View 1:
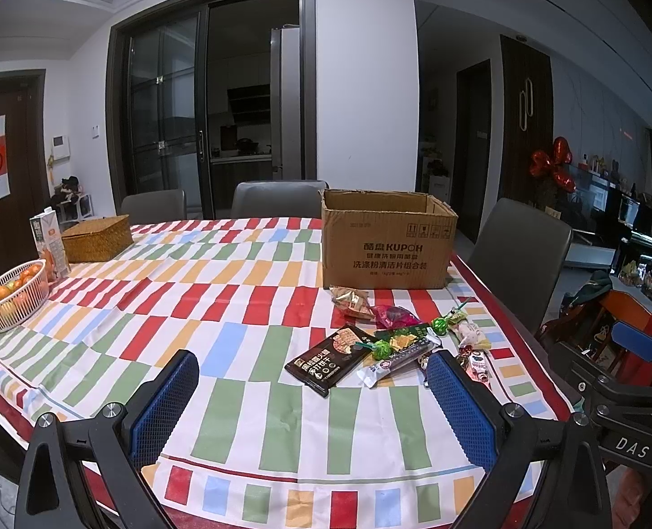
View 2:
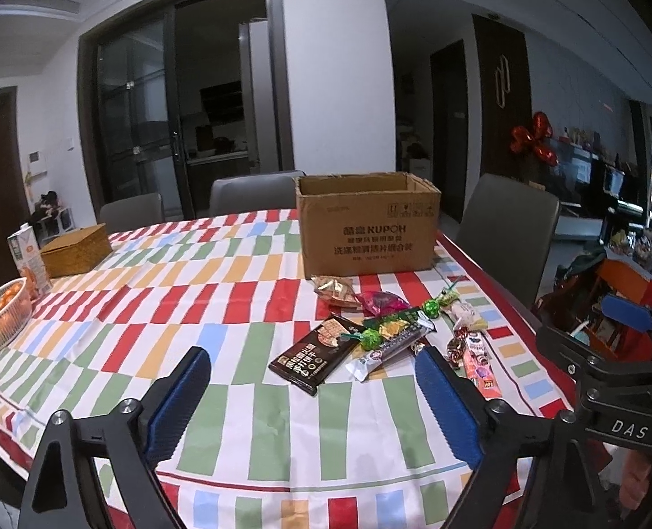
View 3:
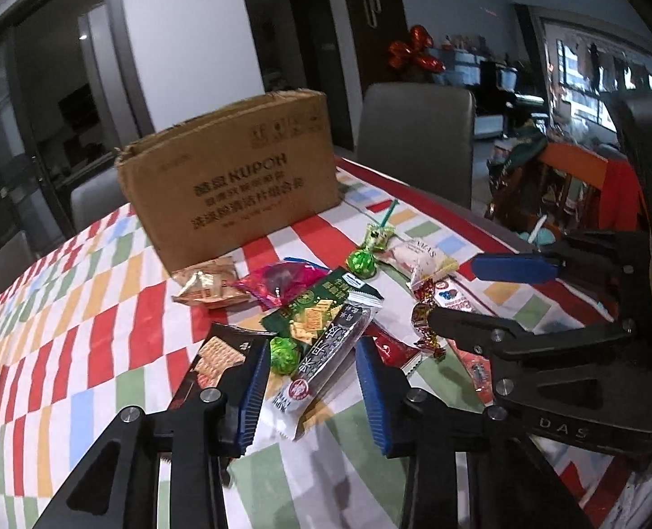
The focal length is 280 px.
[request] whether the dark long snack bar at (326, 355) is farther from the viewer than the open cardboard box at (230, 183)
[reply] No
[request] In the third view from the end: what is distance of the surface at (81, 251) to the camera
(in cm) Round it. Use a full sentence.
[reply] The distance between the camera and the surface at (81, 251) comes out to 59 cm.
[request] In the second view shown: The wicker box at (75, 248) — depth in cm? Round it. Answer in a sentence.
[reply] The wicker box at (75, 248) is at a depth of 52 cm.
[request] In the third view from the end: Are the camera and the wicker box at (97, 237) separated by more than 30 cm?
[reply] Yes
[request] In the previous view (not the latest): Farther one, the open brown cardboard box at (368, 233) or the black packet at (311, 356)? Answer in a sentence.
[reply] Out of the open brown cardboard box at (368, 233) and the black packet at (311, 356), the one further from the camera is the open brown cardboard box.
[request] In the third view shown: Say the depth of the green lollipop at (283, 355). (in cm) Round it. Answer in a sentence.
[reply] The green lollipop at (283, 355) has a depth from the camera of 17 cm.
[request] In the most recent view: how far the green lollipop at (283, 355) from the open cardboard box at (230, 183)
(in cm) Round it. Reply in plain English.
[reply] Straight-line distance, the green lollipop at (283, 355) to the open cardboard box at (230, 183): 18 cm.
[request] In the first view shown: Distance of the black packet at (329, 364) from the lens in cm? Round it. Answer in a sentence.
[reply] From where the picture was taken, the black packet at (329, 364) is about 31 cm away.
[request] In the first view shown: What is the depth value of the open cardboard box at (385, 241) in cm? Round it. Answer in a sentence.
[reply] The distance between the camera and the open cardboard box at (385, 241) comes out to 45 cm.
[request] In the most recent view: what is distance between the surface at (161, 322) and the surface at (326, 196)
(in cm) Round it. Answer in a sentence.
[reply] The distance from the surface at (161, 322) to the surface at (326, 196) is 24 cm.
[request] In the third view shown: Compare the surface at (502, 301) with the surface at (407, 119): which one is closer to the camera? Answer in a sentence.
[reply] Between the surface at (502, 301) and the surface at (407, 119), the one that comes first in depth is the surface at (502, 301).
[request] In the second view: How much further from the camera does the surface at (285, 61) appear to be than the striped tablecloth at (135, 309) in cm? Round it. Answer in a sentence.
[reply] The surface at (285, 61) is farther from the camera than the striped tablecloth at (135, 309) by 83 cm.
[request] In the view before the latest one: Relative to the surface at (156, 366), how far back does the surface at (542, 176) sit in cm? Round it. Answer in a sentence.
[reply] Along the viewing axis, the surface at (542, 176) lies beyond the surface at (156, 366) by 176 cm.
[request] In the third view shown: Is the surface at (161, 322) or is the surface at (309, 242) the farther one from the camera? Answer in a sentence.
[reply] Comparing the surface at (309, 242) and the surface at (161, 322), the more distant object is the surface at (309, 242).
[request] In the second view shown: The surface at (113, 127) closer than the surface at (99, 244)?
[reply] No
